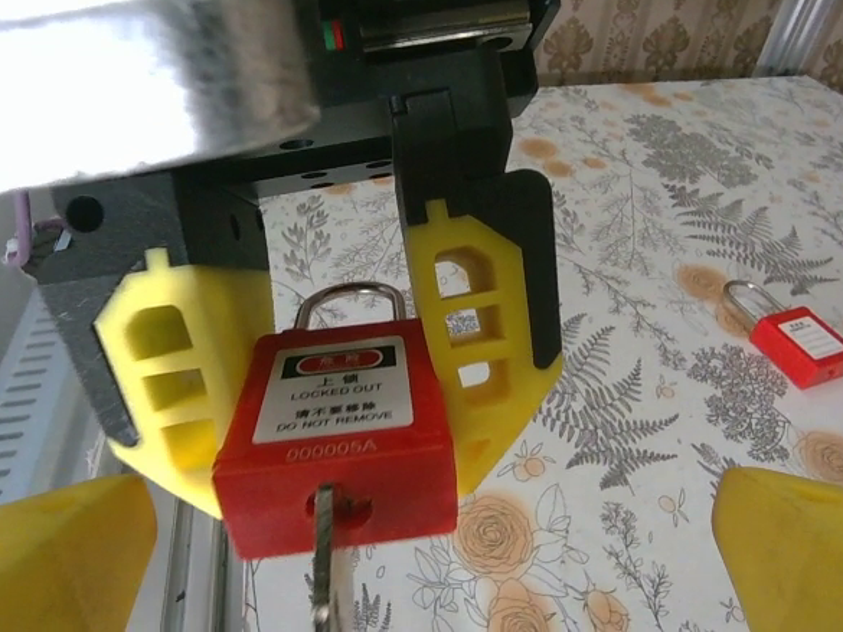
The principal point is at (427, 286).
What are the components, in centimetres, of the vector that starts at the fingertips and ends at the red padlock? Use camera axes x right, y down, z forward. -1.5, -1.1, -0.2
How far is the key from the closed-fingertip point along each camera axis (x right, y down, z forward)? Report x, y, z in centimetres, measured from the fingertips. -1.6, 0.4, -1.3
